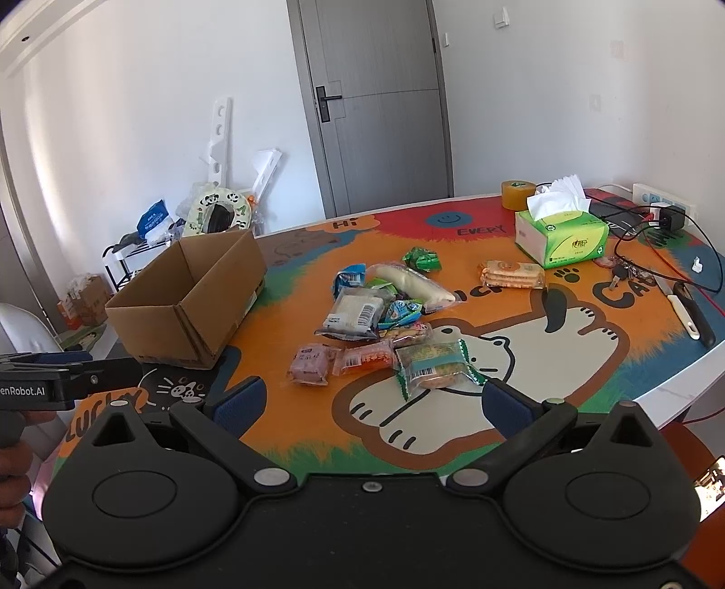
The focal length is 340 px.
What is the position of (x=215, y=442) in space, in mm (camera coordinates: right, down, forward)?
(-35, 32, 66)

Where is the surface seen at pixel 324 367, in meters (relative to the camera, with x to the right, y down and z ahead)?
(-0.048, 0.068, 0.335)

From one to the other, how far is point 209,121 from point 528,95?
1.76 m

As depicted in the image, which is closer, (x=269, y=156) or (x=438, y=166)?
(x=269, y=156)

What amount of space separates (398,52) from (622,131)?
1.54 m

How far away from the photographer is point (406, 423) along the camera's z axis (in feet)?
0.94

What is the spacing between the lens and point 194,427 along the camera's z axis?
7.1 cm

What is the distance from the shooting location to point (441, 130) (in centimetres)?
197.3

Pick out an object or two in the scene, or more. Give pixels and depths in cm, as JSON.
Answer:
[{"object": "table mat", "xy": [317, 254], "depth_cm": 61.1}]

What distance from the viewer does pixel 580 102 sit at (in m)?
0.78

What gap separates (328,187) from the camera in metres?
2.06

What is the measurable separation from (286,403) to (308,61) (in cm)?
201.5

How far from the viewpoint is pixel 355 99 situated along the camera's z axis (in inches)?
70.90

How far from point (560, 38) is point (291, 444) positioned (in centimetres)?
126.4

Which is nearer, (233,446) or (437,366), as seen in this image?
(233,446)

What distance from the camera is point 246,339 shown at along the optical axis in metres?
0.42

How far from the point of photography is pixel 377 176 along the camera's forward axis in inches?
82.15
